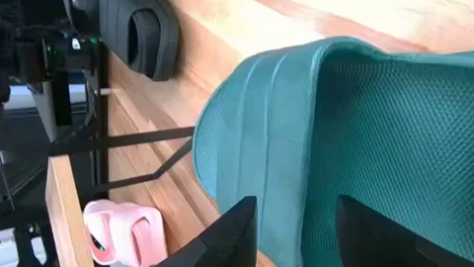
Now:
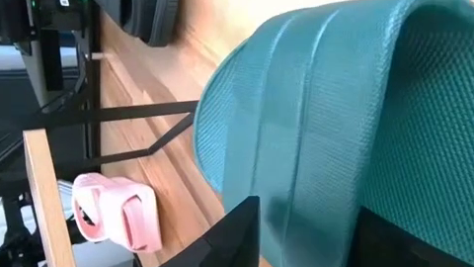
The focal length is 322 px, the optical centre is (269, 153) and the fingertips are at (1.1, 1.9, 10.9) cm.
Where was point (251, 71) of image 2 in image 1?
[233, 98]
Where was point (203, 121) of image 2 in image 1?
[201, 141]
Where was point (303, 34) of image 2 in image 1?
[266, 69]
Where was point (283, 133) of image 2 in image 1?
[257, 142]
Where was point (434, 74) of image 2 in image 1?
[357, 94]
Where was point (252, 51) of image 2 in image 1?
[234, 83]
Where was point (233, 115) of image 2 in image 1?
[222, 134]
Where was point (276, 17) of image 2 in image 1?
[251, 58]
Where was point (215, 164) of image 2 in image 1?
[211, 176]
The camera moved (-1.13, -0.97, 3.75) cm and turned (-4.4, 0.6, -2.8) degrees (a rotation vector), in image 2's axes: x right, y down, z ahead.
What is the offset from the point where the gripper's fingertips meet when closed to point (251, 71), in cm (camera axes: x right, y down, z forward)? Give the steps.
In image 1: (233, 98)
Lens distortion: small
Without the rotation = (233, 98) rotated by (4.4, -0.6, 2.8) degrees = (232, 70)
Parallax in x = 232 - 251 = -19 px
Pixels from centre = 232 - 269 = -37 px
Depth = (focal length * move right - pixels from centre * move ahead) / parallax = (322 * (-1.13) - (-37) * 3.75) / (-19) = (-363.86 - (-138.75)) / (-19) = -225.11 / (-19) = 11.8 cm
Right of the camera = (x - centre x) * depth / focal length = (251 - 269) * 11.8 / 322 = -0.7 cm
Down from the camera = (y - centre y) * depth / focal length = (71 - 153) * 11.8 / 322 = -3.0 cm
From the fingertips = (right, down, depth) - fingertips = (-0.7, -3.0, 11.8) - (1.1, 1.9, 10.9) = (-1.8, -4.9, 0.9) cm
Is that point where the fingertips would close? no
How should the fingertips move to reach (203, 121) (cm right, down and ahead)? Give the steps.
In image 1: (201, 141)
Lens distortion: small
Without the rotation = (201, 141) rotated by (4.4, -0.6, 2.8) degrees = (198, 113)
Parallax in y = 113 - 121 = -8 px, too small to triangulate
Depth ≈ 18.0 cm
Right of the camera = (x - centre x) * depth / focal length = (203 - 269) * 18.0 / 322 = -3.7 cm
Down from the camera = (y - centre y) * depth / focal length = (121 - 153) * 18.0 / 322 = -1.8 cm
From the fingertips = (right, down, depth) - fingertips = (-3.7, -1.8, 18.0) - (1.1, 1.9, 10.9) = (-4.8, -3.7, 7.1) cm
Is that point where the fingertips would close? no
